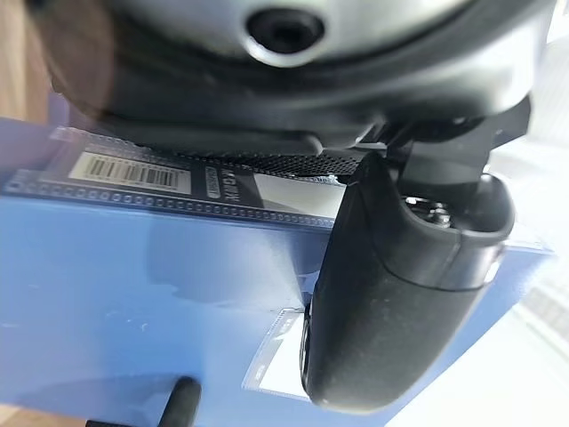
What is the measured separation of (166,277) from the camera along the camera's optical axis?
111 mm

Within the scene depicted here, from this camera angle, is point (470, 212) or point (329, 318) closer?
point (470, 212)

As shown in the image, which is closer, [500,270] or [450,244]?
[450,244]

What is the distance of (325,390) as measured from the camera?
80 mm

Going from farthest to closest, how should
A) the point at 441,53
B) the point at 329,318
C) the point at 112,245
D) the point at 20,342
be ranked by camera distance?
the point at 20,342, the point at 112,245, the point at 329,318, the point at 441,53

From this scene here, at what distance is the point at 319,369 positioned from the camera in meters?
0.08

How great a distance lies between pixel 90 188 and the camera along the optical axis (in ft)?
0.31

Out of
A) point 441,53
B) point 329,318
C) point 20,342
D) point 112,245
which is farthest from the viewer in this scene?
point 20,342

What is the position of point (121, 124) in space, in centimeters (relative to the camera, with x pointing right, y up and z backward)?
(-4.4, 2.5, -6.8)

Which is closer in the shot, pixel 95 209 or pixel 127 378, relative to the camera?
pixel 95 209

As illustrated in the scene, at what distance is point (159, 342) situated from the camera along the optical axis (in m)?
0.13

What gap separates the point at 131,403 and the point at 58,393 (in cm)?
3.8

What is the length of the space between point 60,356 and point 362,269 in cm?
16.1

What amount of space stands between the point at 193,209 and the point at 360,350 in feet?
0.23

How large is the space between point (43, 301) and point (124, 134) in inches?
3.74

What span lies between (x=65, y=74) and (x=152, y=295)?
3.38 inches

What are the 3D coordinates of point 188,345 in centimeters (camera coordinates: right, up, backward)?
(-5.2, -6.0, -13.2)

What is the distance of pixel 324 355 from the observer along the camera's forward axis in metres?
0.08

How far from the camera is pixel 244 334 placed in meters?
0.12

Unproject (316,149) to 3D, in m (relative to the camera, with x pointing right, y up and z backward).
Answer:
(0.005, 0.019, -0.068)

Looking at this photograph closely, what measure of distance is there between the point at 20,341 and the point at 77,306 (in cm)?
4.1

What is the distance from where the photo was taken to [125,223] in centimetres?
9.4

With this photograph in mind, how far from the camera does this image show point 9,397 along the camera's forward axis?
14.0 cm
